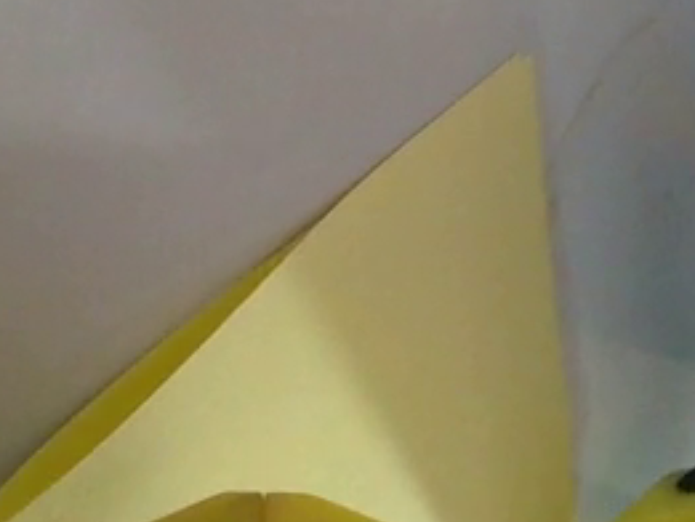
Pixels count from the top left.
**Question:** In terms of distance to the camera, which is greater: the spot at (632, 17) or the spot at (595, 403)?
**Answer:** the spot at (595, 403)

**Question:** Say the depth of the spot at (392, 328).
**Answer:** 13.9 centimetres

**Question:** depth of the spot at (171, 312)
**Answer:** 10.7 centimetres

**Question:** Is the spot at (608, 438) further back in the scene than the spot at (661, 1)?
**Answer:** yep

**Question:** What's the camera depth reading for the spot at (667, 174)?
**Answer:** 19.4 centimetres

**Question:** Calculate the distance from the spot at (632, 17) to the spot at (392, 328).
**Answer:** 6.8 centimetres

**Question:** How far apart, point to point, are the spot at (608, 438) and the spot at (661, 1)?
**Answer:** 8.1 centimetres

